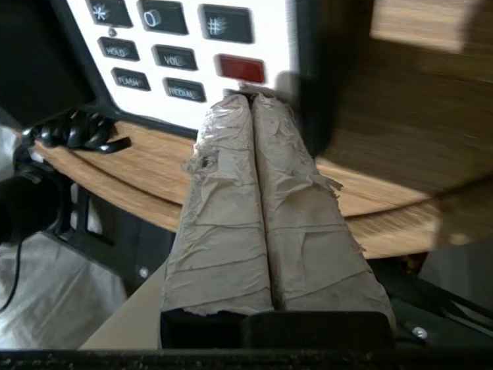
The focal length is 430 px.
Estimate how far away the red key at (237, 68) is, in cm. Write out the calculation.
Physical size ≈ 1.4 cm
Opposite edges: (217, 66), (264, 73)
Apparent size = √((264 − 217)² + (73 − 66)²) = 48 px
Depth = focal length × physical size ÷ apparent size = 430 × 1.4 ÷ 48 = 12.5 cm
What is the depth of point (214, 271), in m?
0.079
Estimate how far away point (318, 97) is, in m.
0.122
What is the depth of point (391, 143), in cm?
14.2
